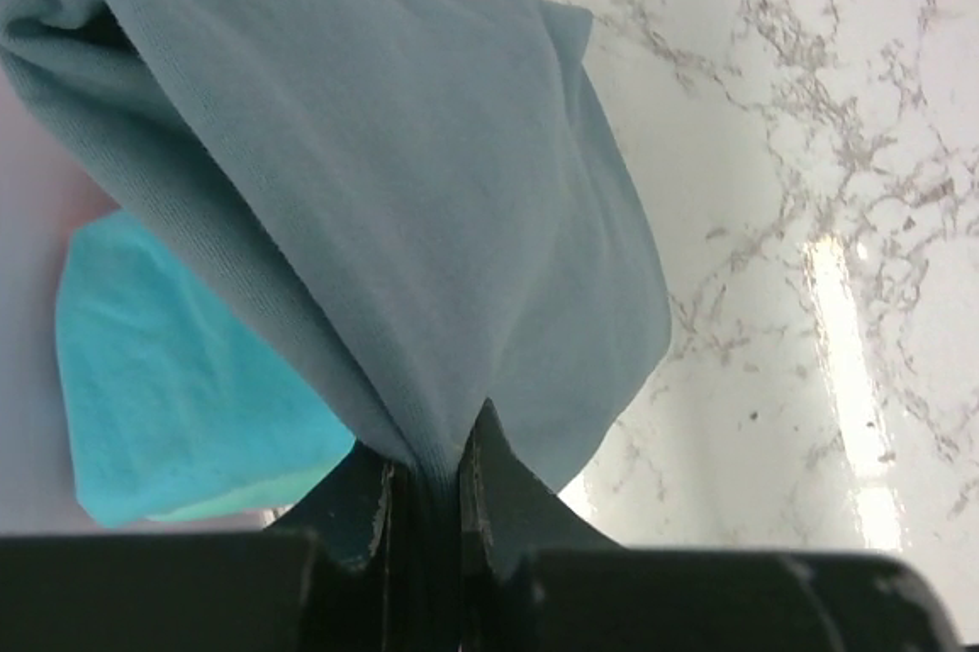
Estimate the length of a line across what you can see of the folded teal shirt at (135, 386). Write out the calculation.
Physical size ≈ 17.2 cm
Edges: (56, 307), (257, 507)
Size in the image = sqrt((257 - 56)^2 + (507 - 307)^2) = 284 px
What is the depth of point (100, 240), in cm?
41.5
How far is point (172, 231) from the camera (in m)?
0.10
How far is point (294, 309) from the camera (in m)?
0.10
